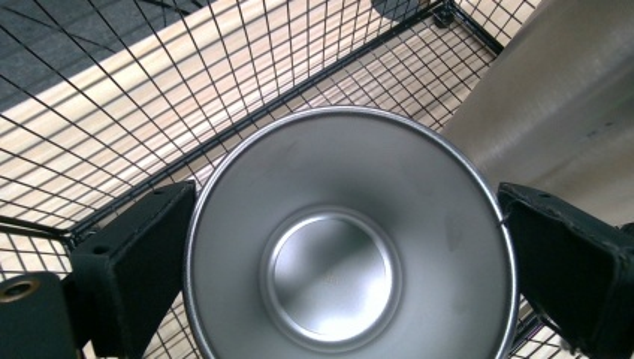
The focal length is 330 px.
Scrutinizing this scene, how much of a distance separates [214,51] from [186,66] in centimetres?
2.4

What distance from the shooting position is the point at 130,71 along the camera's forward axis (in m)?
0.242

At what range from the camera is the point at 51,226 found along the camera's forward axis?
0.611 feet

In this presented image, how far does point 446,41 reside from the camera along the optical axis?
252mm

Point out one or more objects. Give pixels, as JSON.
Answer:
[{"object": "short steel cup", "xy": [347, 240]}]

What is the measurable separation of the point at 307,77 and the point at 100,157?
154 mm

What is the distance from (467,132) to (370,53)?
129 millimetres

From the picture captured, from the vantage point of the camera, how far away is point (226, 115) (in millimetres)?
230

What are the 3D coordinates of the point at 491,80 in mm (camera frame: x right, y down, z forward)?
(69, -40, 128)

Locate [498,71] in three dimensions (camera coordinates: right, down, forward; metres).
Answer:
(0.069, -0.041, 0.123)

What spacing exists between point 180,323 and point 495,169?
0.589ft

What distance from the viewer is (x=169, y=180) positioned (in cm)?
21.4

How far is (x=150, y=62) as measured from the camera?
244 mm

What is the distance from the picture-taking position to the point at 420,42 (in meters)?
0.252

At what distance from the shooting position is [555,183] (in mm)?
116

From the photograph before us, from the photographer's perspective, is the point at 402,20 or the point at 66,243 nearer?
the point at 66,243

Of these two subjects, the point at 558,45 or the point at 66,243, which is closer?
the point at 558,45

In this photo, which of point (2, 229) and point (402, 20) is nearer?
point (2, 229)
